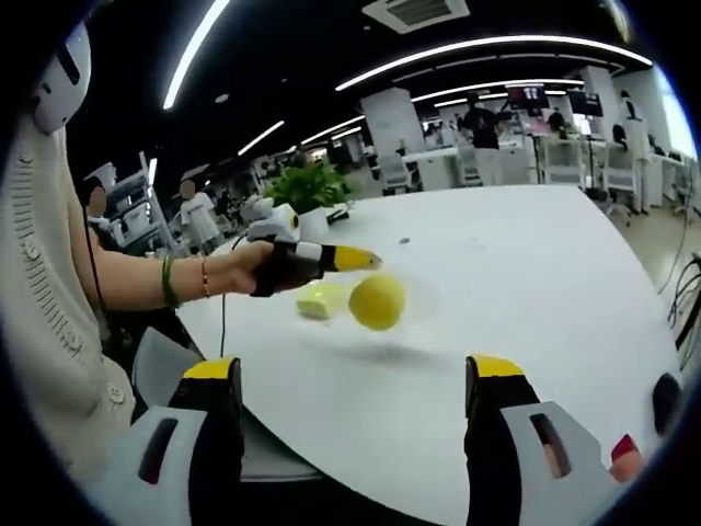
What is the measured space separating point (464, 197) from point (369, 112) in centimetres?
533.6

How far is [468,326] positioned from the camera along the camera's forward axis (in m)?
0.33

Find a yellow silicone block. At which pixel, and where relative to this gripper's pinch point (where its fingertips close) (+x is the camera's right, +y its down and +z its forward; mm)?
[376,301], offset (20, 2, 175)

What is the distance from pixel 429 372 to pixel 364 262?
7.17 inches

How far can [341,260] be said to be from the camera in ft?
1.00

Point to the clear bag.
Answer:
[408, 301]

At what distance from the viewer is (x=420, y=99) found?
15.748 ft

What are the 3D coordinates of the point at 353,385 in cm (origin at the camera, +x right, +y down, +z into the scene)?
(0.1, 18.8, 30.9)

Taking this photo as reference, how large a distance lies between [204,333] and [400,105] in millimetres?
6190

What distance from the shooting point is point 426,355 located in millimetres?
314

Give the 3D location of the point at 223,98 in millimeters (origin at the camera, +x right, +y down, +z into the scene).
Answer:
(-2077, -2605, 2647)

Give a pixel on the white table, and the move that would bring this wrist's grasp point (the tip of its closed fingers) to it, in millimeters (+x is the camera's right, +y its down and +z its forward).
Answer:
[526, 285], offset (318, -5, 219)

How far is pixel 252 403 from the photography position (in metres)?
0.31

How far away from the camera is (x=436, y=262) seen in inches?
20.99

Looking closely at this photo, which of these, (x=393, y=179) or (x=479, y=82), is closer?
(x=393, y=179)

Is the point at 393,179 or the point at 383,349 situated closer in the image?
the point at 383,349

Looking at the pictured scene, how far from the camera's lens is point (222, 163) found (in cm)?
476.6

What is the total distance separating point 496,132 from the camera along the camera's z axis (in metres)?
2.04

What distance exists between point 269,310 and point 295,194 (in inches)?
19.37

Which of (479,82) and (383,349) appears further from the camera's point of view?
(479,82)
